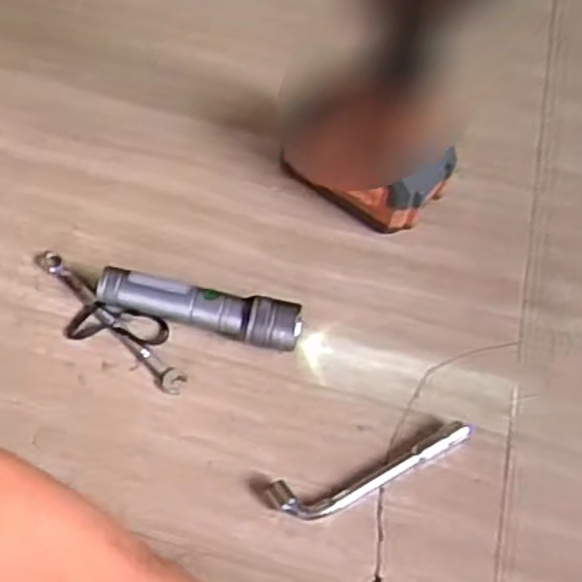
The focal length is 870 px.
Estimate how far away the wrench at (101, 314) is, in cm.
65.6
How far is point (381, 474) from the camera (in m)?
0.576
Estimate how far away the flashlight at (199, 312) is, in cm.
64.1
